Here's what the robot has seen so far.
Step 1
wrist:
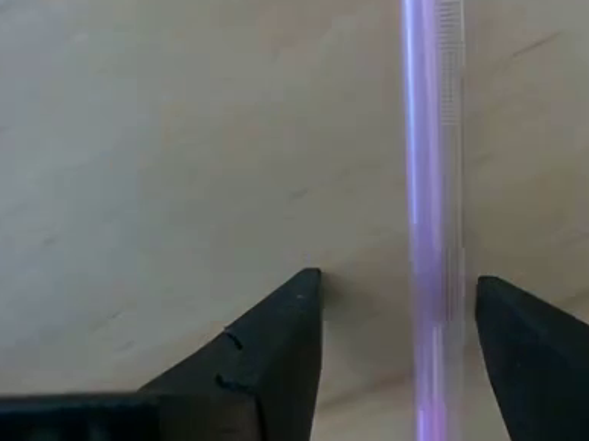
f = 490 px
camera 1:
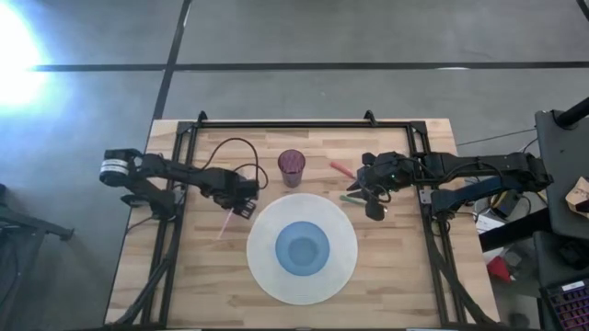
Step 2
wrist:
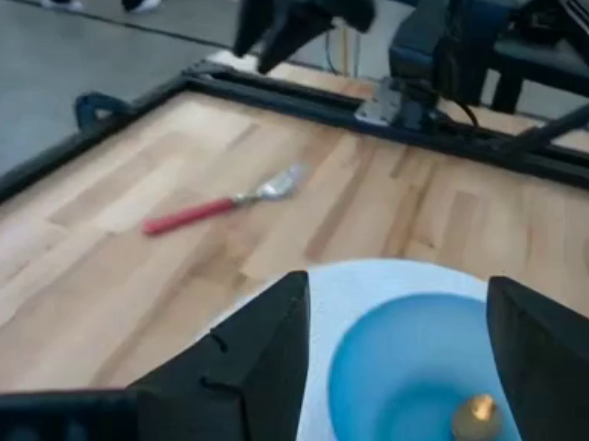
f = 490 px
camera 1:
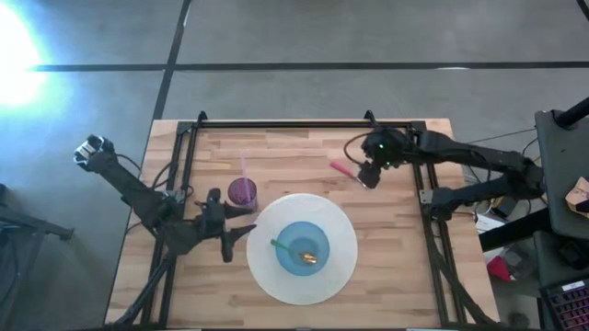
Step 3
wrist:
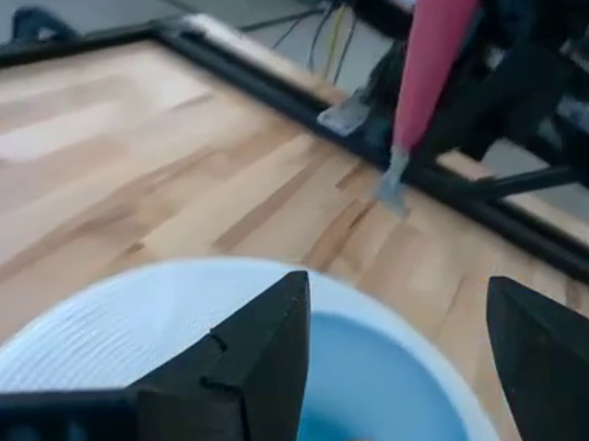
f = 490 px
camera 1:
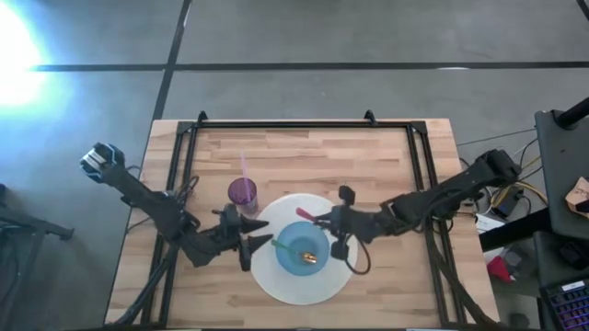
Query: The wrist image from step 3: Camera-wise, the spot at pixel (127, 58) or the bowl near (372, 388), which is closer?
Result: bowl near (372, 388)
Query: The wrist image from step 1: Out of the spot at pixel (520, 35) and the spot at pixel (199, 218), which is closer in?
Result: spot at pixel (520, 35)
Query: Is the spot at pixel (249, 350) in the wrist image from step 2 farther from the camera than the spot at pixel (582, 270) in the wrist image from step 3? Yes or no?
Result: no
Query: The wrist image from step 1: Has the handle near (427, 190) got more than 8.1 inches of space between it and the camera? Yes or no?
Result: no
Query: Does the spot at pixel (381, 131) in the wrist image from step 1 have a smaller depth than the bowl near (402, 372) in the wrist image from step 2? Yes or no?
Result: yes
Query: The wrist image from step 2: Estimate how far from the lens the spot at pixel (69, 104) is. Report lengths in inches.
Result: 103.5
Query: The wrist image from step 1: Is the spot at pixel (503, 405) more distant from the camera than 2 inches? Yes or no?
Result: yes
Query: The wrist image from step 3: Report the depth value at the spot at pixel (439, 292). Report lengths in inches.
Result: 19.7
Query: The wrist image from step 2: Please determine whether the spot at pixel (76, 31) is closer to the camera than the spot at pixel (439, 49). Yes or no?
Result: no
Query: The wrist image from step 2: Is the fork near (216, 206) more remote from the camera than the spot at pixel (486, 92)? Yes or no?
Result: no
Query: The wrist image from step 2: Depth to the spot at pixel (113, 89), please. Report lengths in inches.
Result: 109.2
